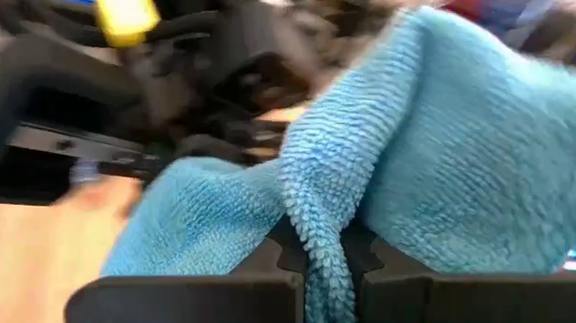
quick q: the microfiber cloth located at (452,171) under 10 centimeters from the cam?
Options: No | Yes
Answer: Yes
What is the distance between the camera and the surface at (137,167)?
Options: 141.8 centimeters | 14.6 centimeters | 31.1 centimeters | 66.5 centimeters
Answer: 14.6 centimeters
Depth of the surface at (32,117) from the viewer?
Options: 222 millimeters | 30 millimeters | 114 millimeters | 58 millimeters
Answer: 114 millimeters
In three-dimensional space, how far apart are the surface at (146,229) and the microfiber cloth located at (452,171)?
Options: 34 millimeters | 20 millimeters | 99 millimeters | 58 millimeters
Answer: 99 millimeters
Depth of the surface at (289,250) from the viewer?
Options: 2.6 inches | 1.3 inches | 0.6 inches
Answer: 2.6 inches
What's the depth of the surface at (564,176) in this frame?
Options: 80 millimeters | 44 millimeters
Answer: 80 millimeters
